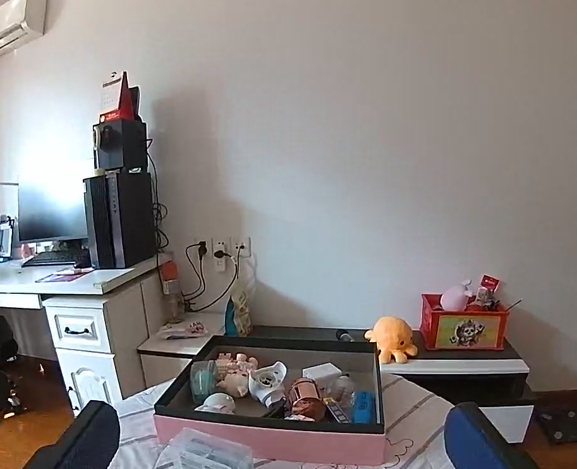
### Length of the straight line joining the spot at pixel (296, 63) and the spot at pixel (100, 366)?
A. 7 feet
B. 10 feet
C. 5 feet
C

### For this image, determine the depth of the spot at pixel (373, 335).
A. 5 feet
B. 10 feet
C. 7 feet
A

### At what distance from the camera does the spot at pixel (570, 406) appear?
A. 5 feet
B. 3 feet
A

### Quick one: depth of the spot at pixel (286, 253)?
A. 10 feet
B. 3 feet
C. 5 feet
C

